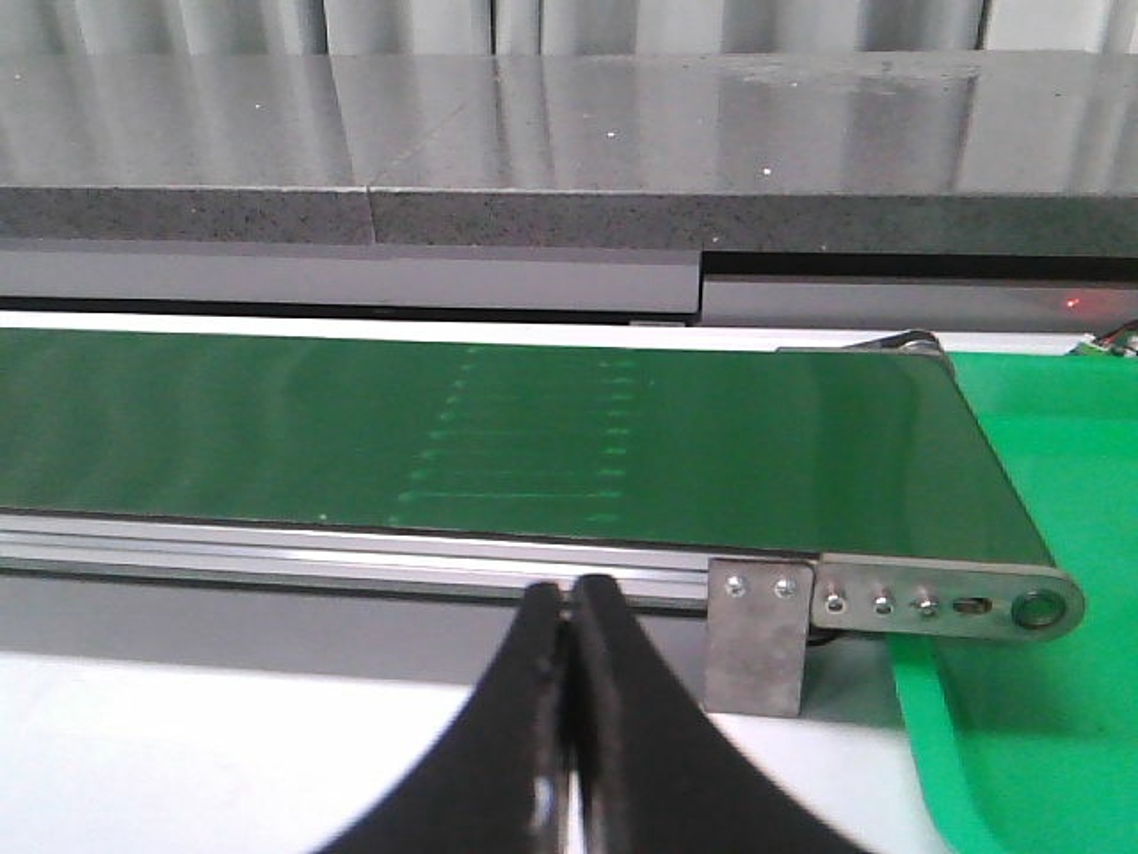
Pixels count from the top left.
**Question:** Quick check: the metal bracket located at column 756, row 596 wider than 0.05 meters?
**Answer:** no

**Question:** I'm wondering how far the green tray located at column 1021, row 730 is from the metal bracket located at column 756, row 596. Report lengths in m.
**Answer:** Just about 0.105 meters.

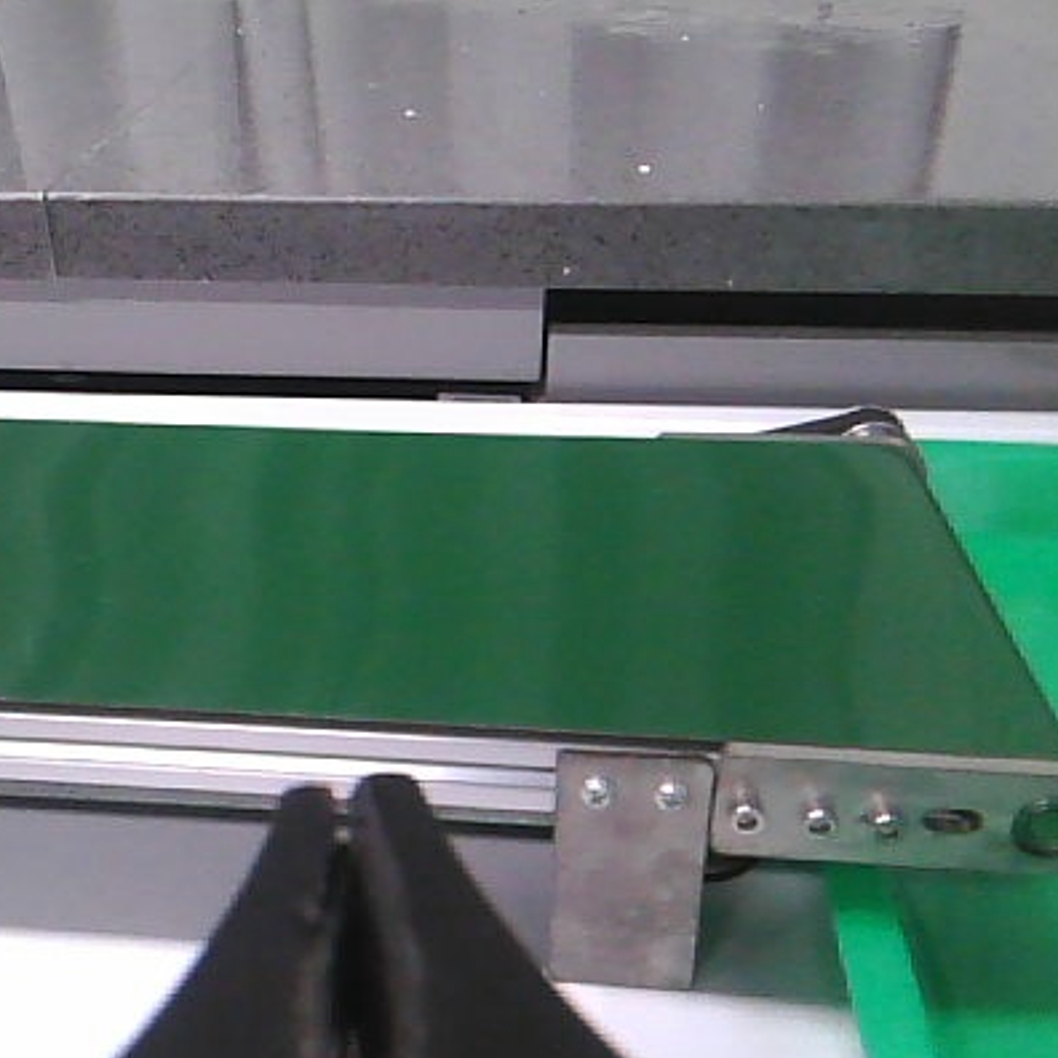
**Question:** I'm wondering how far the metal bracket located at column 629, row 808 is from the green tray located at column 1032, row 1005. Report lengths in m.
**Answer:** Just about 0.107 meters.

